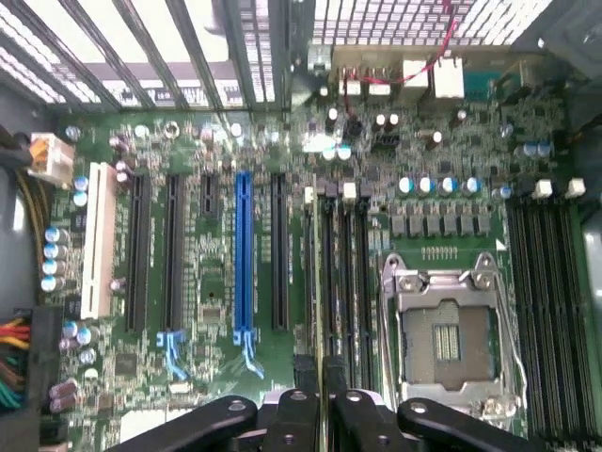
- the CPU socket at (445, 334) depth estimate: 8.4 inches.
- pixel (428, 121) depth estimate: 9.2 inches.
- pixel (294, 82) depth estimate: 8.9 inches.
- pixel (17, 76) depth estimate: 7.5 inches.
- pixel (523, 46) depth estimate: 8.0 inches.
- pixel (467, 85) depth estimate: 9.1 inches.
